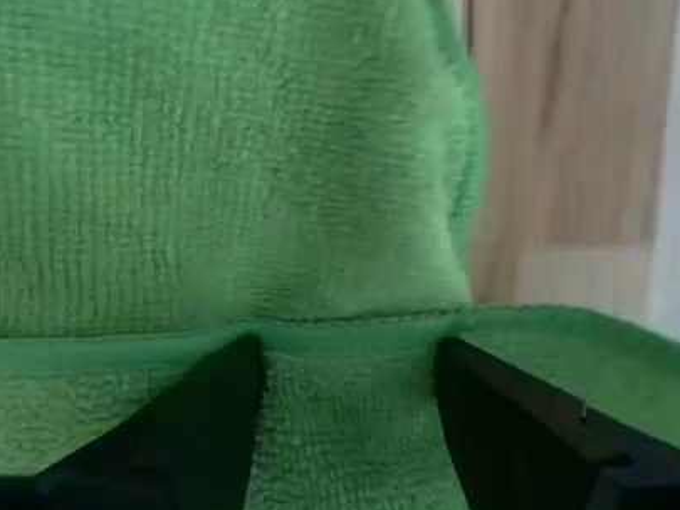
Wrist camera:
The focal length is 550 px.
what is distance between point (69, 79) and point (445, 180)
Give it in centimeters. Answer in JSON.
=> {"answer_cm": 7.3}
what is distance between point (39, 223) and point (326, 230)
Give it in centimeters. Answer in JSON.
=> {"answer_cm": 5.4}
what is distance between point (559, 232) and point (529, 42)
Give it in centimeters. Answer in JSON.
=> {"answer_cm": 3.8}
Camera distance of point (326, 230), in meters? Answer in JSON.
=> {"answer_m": 0.106}
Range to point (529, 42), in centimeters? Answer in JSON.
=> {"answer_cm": 11.1}
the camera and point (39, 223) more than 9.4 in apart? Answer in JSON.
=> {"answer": false}
